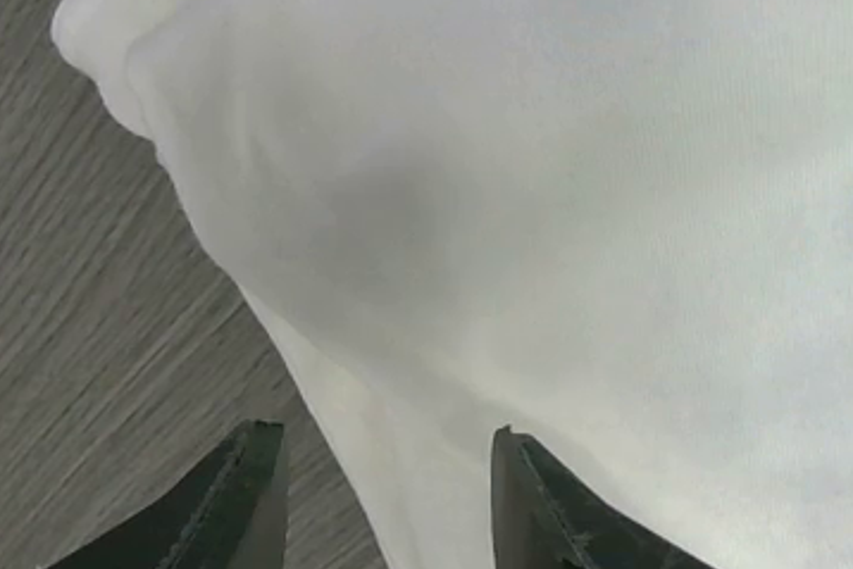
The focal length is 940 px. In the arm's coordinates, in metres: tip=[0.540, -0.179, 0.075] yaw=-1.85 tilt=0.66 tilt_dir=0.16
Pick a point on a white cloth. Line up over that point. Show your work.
White cloth: at (699, 132)
Going straight down, the gripper lands at: (418, 405)
Error right in the image ≈ 0.043 m
Error up in the image ≈ 0.049 m
Image right, in the arm's axes = (cos(yaw), sin(yaw)) = (cos(-1.85), sin(-1.85)) = (-0.276, -0.961)
Image up, in the arm's axes = (-sin(yaw), cos(yaw)) = (0.961, -0.276)
Move = error right · image right + error up · image up = 0.043 · (-0.276, -0.961) + 0.049 · (0.961, -0.276) = (0.035, -0.055) m
New position = tip + move = (0.540, -0.179) + (0.035, -0.055) = (0.575, -0.234) m
Length of the move = √(0.035² + (-0.055)²) = 0.065 m
Lined up to begin with (within 0.02 m)? 0.065 ≥ 0.02, so no
